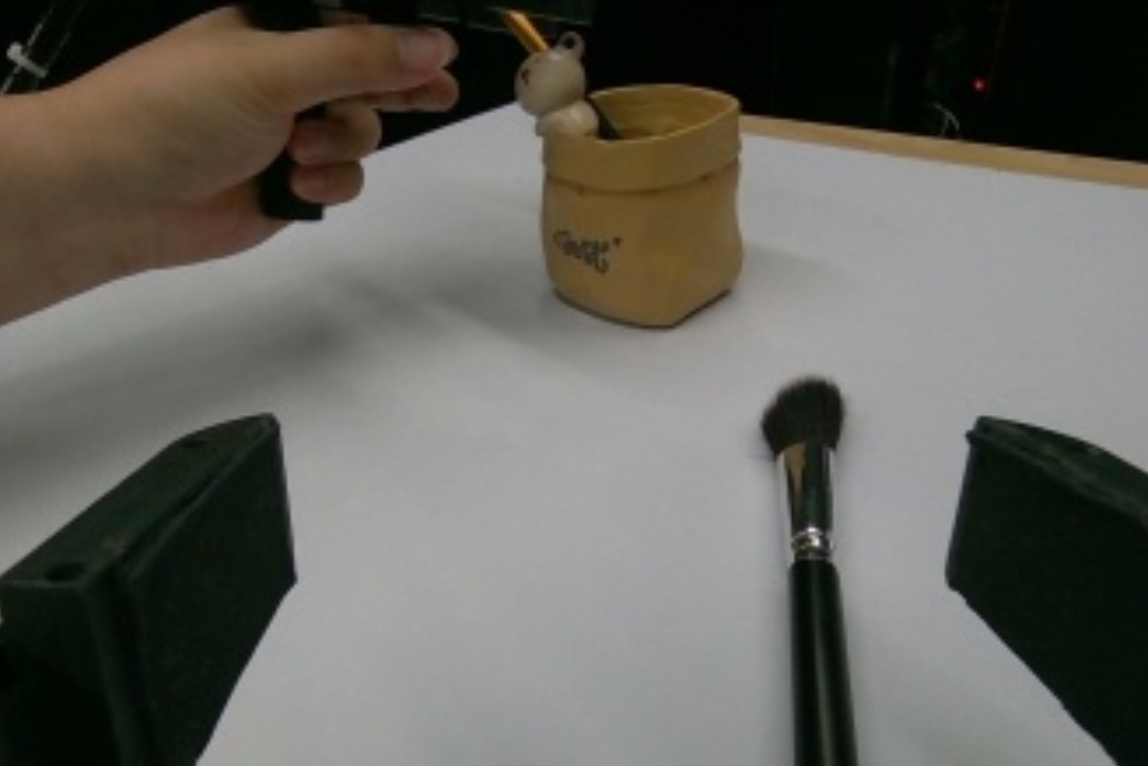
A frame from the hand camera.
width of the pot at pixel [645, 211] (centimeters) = 7.6
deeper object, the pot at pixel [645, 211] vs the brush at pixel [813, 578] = pot
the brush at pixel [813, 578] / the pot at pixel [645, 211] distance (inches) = 6.1
